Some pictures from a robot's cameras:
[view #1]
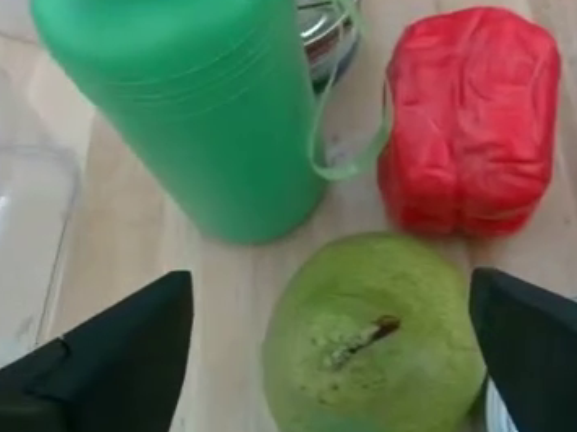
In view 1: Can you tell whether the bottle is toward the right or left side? left
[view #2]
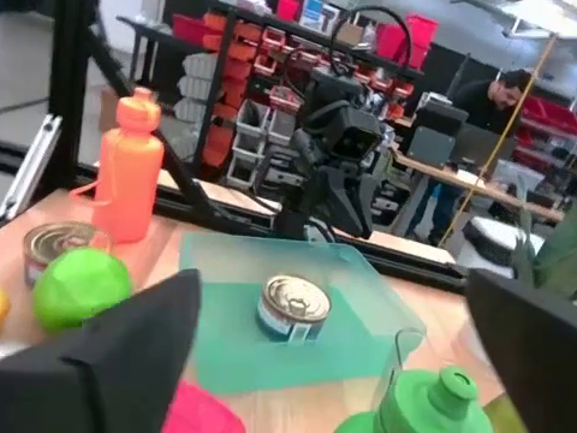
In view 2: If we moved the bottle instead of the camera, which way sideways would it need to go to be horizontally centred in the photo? right
